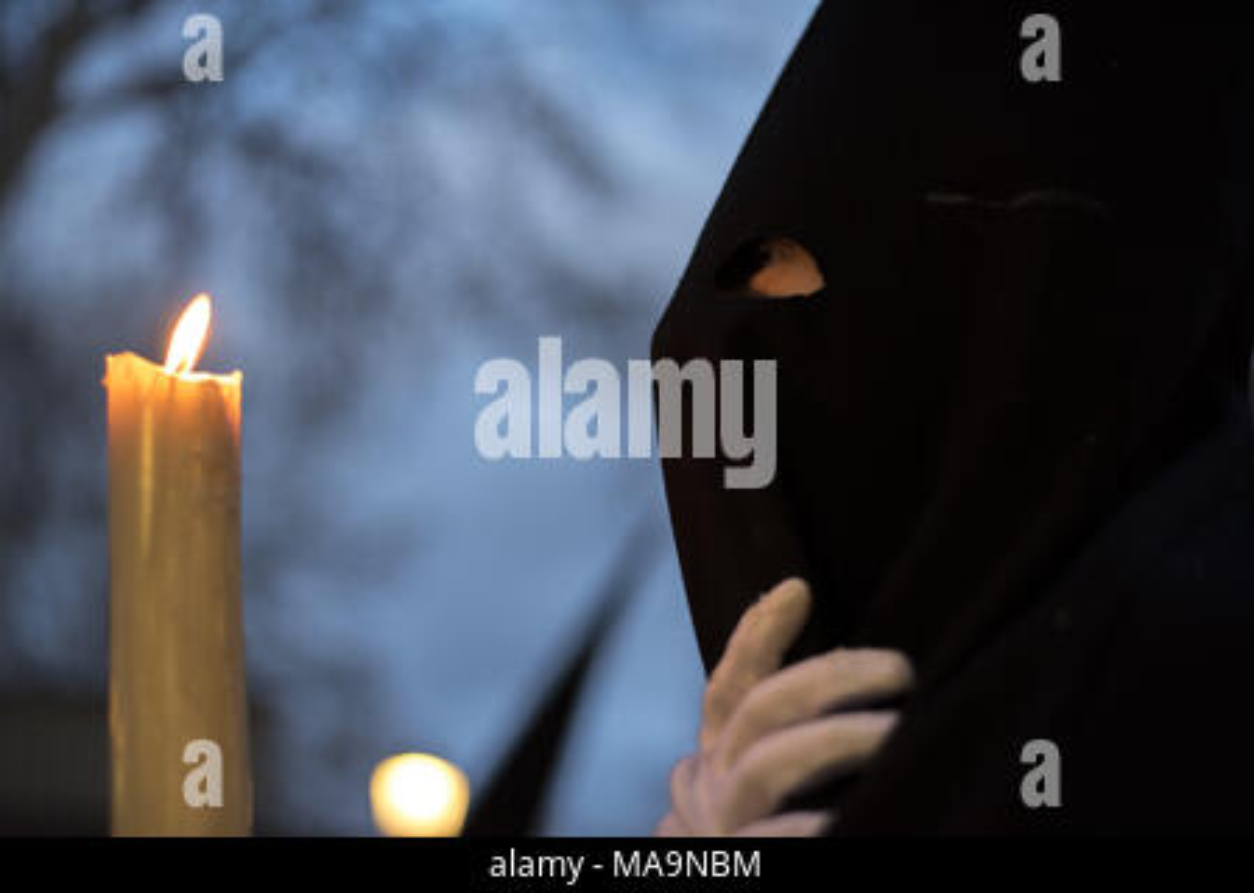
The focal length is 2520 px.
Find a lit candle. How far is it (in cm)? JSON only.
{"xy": [177, 593], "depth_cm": 100.7}
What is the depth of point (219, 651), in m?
1.013
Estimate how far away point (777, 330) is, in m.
1.404
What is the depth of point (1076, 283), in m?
1.294
